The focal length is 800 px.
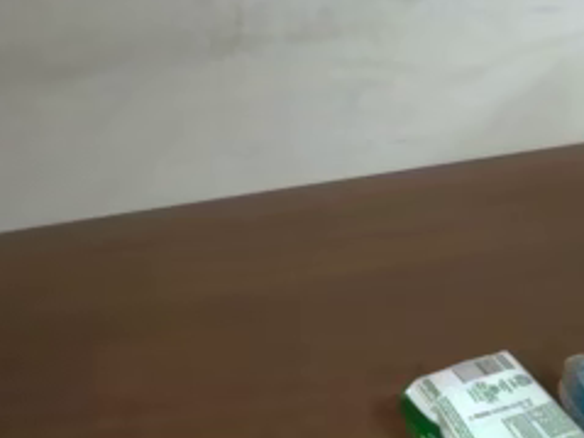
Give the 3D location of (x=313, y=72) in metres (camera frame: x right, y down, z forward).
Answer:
(0.019, -0.108, 0.602)

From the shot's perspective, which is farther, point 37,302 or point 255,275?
point 37,302

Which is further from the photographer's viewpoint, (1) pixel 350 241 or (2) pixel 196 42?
(2) pixel 196 42

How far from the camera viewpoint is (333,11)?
22.85 inches

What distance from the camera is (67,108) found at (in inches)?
25.46

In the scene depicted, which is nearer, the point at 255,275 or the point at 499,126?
the point at 255,275

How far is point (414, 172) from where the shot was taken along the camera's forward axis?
61.7 cm

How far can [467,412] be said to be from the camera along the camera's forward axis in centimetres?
31.5

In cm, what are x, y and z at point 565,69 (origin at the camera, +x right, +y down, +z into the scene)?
(20.2, -11.0, 57.0)

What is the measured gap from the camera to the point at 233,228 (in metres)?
0.602

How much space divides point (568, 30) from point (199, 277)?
0.314 m

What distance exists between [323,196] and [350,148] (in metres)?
0.044

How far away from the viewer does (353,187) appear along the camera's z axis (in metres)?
0.621

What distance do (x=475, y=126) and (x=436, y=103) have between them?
35 millimetres

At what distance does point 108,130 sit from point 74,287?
135mm

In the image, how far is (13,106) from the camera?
2.142 ft

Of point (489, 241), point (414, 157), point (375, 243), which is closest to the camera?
point (489, 241)

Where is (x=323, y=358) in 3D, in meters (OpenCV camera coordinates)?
(0.018, 0.075, 0.428)

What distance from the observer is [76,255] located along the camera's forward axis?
62.8 centimetres

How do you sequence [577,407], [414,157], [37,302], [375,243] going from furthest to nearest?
[414,157] > [37,302] > [375,243] > [577,407]

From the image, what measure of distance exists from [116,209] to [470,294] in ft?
1.123

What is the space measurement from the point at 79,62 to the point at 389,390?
0.373 m

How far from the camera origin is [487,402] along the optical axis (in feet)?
1.041
